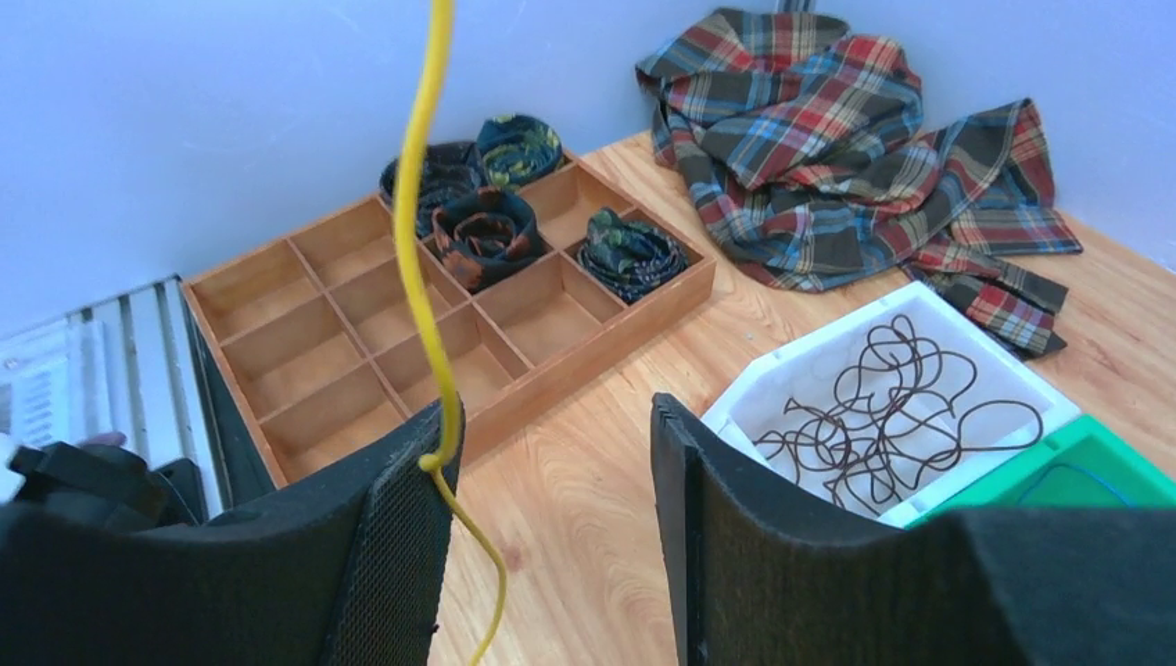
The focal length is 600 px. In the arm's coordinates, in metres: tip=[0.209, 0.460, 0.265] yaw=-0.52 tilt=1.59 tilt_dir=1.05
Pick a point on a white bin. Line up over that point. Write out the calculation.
White bin: pixel (805, 354)
Going straight down, the gripper lands at: (585, 657)
Error right in the picture ~ 0.140 m
Error up in the picture ~ 0.152 m
Picture right, in the arm's axes = (cos(yaw), sin(yaw)) = (cos(-0.52), sin(-0.52)) = (0.868, -0.497)
Picture up, in the arm's axes = (-sin(yaw), cos(yaw)) = (0.497, 0.868)
Move = error right * picture right + error up * picture up = 0.140 * (0.868, -0.497) + 0.152 * (0.497, 0.868) = (0.197, 0.062) m
New position = tip + move = (0.209, 0.460) + (0.197, 0.062) = (0.406, 0.522) m
Distance to move = sqrt(0.197**2 + 0.062**2) = 0.207 m
Lined up before moving (within 0.02 m)? 0.207 >= 0.02, so no
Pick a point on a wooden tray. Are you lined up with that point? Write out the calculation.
Wooden tray: pixel (624, 333)
Going straight down, the gripper lands at: (585, 657)
Error right in the picture ~ 0.031 m
Error up in the picture ~ 0.208 m
Picture right, in the arm's axes = (cos(yaw), sin(yaw)) = (cos(-0.52), sin(-0.52)) = (0.868, -0.497)
Picture up, in the arm's axes = (-sin(yaw), cos(yaw)) = (0.497, 0.868)
Move = error right * picture right + error up * picture up = 0.031 * (0.868, -0.497) + 0.208 * (0.497, 0.868) = (0.130, 0.165) m
New position = tip + move = (0.209, 0.460) + (0.130, 0.165) = (0.339, 0.625) m
Distance to move = sqrt(0.130**2 + 0.165**2) = 0.210 m
Lined up (within 0.02 m)? 0.210 >= 0.02, so no
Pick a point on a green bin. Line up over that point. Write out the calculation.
Green bin: pixel (1082, 465)
Going straight down, the gripper lands at: (585, 657)
Error right in the picture ~ 0.283 m
Error up in the picture ~ 0.080 m
Picture right, in the arm's axes = (cos(yaw), sin(yaw)) = (cos(-0.52), sin(-0.52)) = (0.868, -0.497)
Picture up, in the arm's axes = (-sin(yaw), cos(yaw)) = (0.497, 0.868)
Move = error right * picture right + error up * picture up = 0.283 * (0.868, -0.497) + 0.080 * (0.497, 0.868) = (0.285, -0.071) m
New position = tip + move = (0.209, 0.460) + (0.285, -0.071) = (0.494, 0.389) m
Distance to move = sqrt(0.285**2 + (-0.071)**2) = 0.294 m
Lined up before moving (within 0.02 m)? 0.294 >= 0.02, so no
